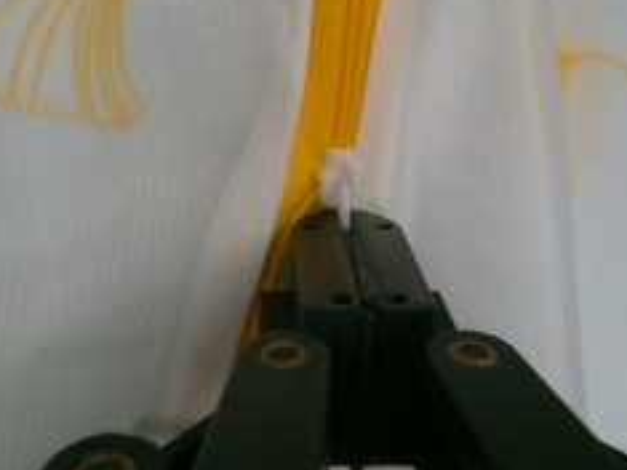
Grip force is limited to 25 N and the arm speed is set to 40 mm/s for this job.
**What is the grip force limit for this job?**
The grip force limit is 25 N.

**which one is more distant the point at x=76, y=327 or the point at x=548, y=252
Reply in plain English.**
The point at x=548, y=252 sits farther back.

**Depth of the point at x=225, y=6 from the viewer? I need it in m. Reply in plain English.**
Somewhere near 0.113 m.

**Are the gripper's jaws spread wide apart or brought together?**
Brought together

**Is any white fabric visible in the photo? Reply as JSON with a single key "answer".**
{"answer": "yes"}

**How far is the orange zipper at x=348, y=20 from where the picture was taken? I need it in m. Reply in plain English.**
It's about 0.106 m away.

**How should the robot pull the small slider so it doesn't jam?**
Gently, in line with the track

